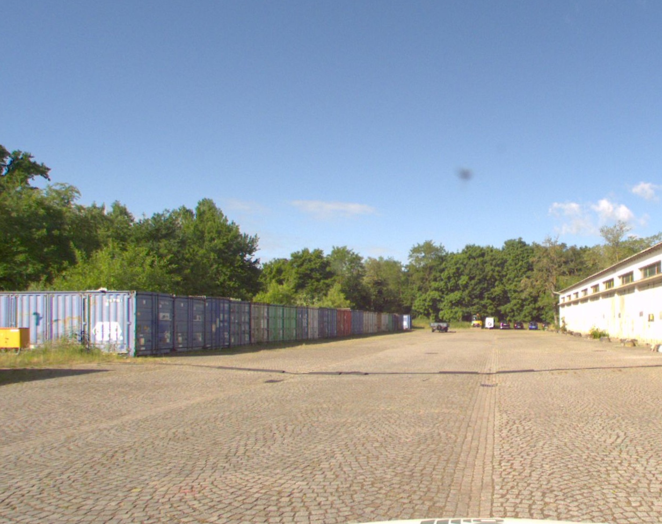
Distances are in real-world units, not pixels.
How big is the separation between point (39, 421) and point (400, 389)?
6.51m

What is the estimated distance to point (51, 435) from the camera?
8460mm

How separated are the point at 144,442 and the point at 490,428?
15.2 feet

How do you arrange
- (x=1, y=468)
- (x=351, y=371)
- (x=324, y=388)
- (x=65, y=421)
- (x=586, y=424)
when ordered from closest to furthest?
(x=1, y=468), (x=586, y=424), (x=65, y=421), (x=324, y=388), (x=351, y=371)

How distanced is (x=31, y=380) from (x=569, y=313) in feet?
199

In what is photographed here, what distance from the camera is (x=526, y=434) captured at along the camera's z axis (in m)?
6.44

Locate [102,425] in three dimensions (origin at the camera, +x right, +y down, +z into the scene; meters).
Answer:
(-3.43, 2.60, 9.04)

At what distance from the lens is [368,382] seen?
13.4m

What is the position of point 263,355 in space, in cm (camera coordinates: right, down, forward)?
(-281, 429, 2497)

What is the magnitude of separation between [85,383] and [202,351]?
39.8 feet

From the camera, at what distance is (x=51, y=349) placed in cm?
2168

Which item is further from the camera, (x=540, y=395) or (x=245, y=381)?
(x=245, y=381)

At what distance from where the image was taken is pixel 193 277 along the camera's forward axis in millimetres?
58664

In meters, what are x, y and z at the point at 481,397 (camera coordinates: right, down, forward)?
(3.19, 2.81, 10.39)

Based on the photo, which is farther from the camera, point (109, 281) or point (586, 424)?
point (109, 281)

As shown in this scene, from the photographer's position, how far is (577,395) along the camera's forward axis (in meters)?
9.70

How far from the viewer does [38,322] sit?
2357 centimetres

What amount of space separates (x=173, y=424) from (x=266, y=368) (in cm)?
985

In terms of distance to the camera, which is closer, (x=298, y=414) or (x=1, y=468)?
(x=1, y=468)

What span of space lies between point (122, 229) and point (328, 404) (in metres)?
61.0

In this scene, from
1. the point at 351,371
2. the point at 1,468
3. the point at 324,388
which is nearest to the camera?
the point at 1,468

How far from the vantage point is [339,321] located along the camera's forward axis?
161 feet

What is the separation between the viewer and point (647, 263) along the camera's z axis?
94.1 ft
